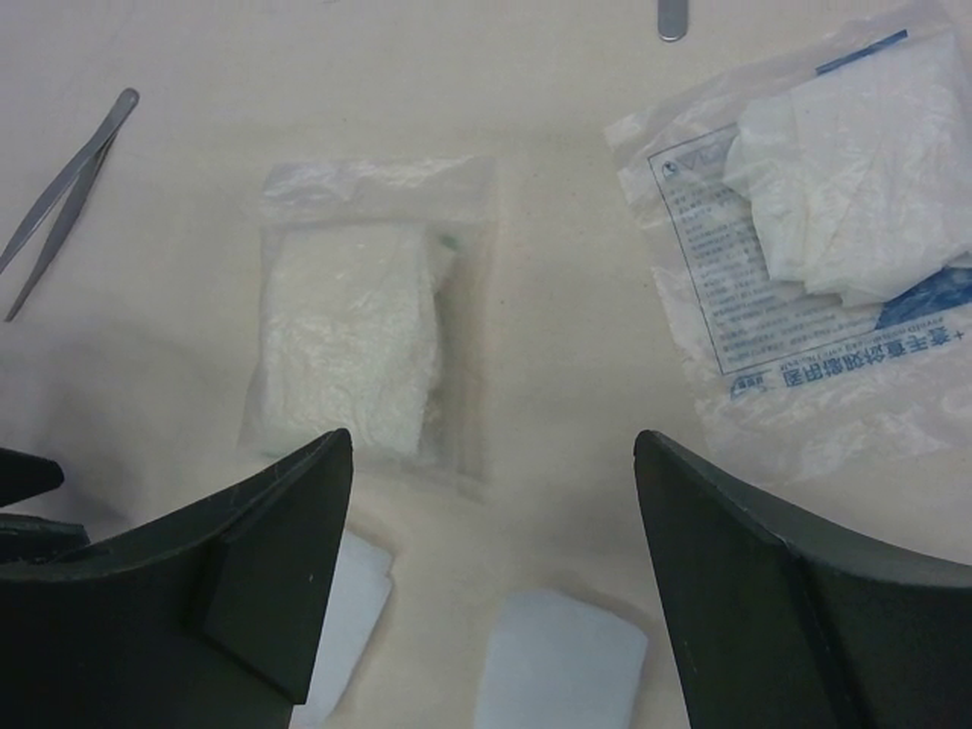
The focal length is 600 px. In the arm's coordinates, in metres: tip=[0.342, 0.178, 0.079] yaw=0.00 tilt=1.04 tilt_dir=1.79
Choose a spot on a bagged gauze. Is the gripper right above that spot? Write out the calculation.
Bagged gauze: pixel (350, 330)
Where the gripper would land: (555, 447)
Offset right in the image ≈ -0.070 m
Offset up in the image ≈ 0.041 m
Image right, in the arm's axes = (cos(yaw), sin(yaw)) = (cos(0.00), sin(0.00)) = (1.000, 0.000)
Image up, in the arm's axes = (-sin(yaw), cos(yaw)) = (0.000, 1.000)
Move = offset right * image right + offset up * image up = -0.070 * (1.000, 0.000) + 0.041 * (0.000, 1.000) = (-0.070, 0.041) m
Goal = tip + move = (0.342, 0.178) + (-0.070, 0.041) = (0.272, 0.219) m
Distance to move = sqrt((-0.070)^2 + 0.041^2) = 0.081 m
Lined up (within 0.02 m)? 0.081 >= 0.02, so no
